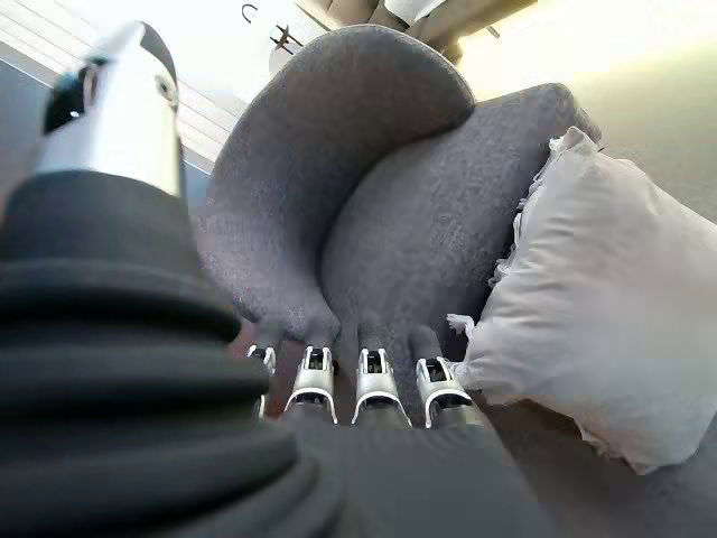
Question: Does pixel (608, 206) fall at a range of less than 300 millimeters from the camera?
Answer: No.

Question: In this picture, how far from the camera is pixel (597, 358)? (Unit: mm)
Answer: 458 millimeters.

Question: Checking: how far is pixel (457, 300) from my camera right now? (Unit: mm)
Answer: 555 millimeters.

